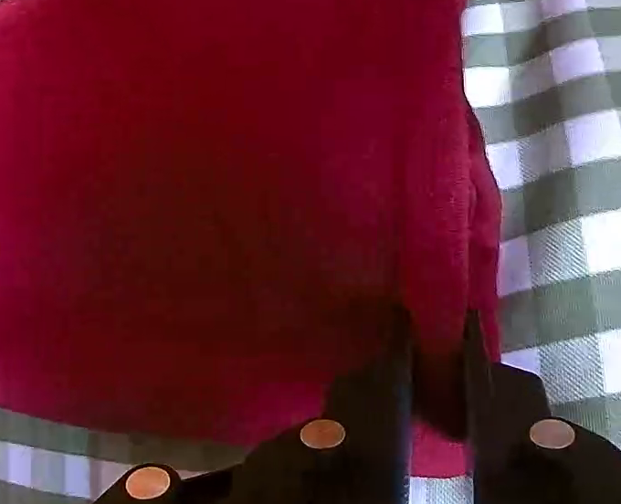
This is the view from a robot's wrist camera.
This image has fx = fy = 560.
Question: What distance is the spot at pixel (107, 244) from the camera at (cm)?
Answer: About 17.5 centimeters

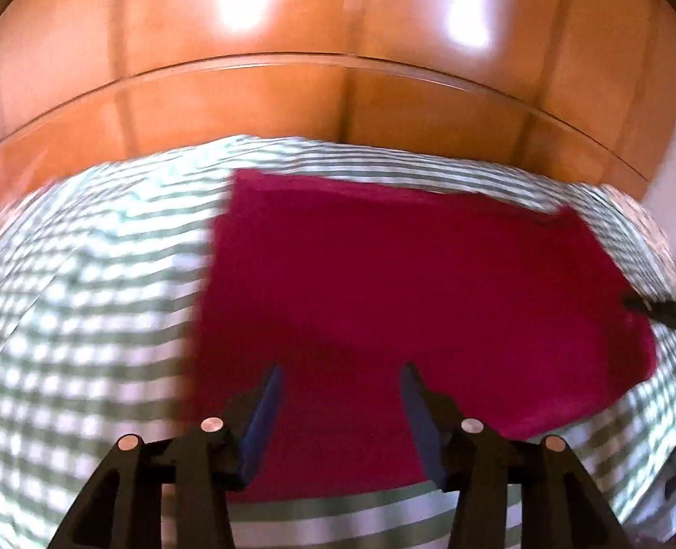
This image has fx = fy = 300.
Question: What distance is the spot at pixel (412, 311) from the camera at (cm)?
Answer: About 18.8 centimeters

